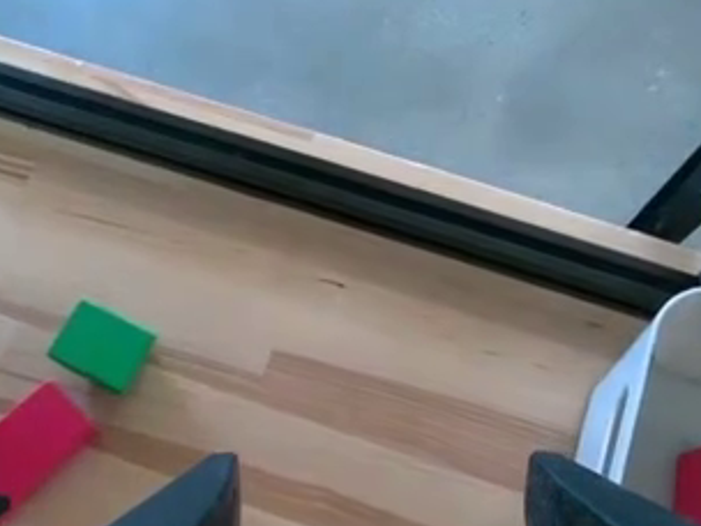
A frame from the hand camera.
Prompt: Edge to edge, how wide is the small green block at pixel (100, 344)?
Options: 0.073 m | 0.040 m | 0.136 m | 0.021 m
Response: 0.040 m

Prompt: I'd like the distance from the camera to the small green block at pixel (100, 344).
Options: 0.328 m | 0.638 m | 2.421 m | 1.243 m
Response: 0.328 m

